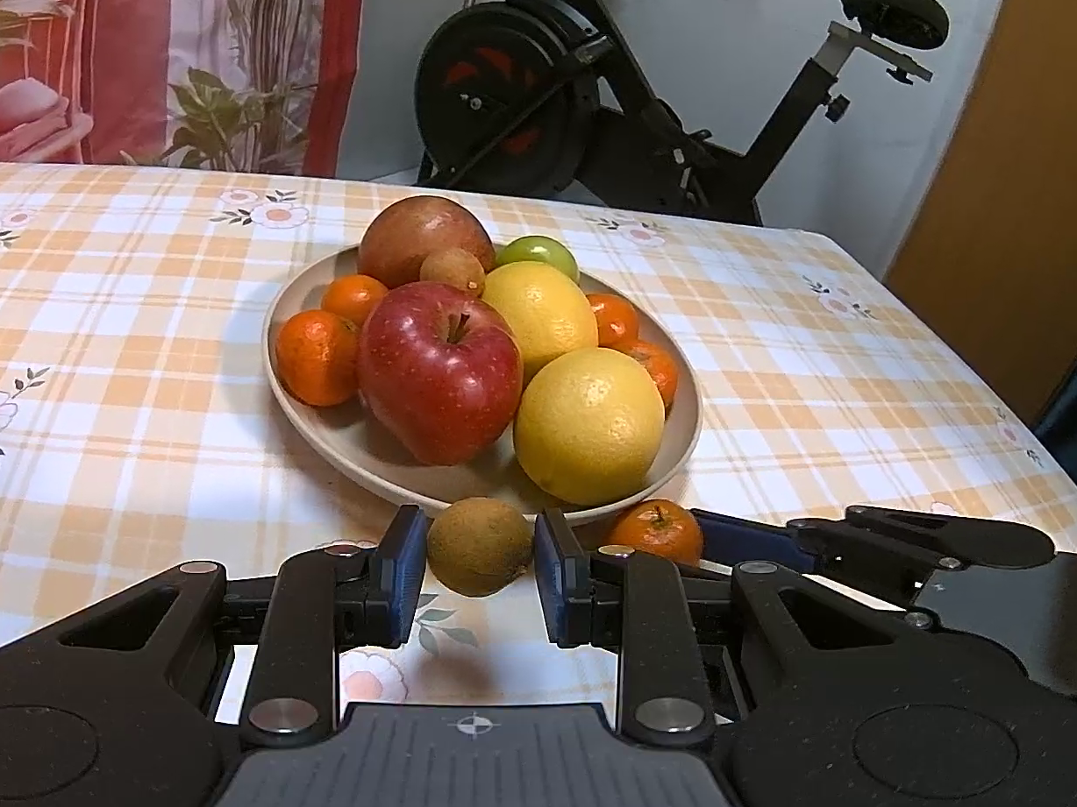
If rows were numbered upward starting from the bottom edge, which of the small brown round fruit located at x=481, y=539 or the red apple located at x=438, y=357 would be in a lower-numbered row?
the small brown round fruit
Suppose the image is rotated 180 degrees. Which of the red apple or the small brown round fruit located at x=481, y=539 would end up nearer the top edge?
the small brown round fruit
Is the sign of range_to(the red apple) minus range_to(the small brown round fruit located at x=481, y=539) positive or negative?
positive
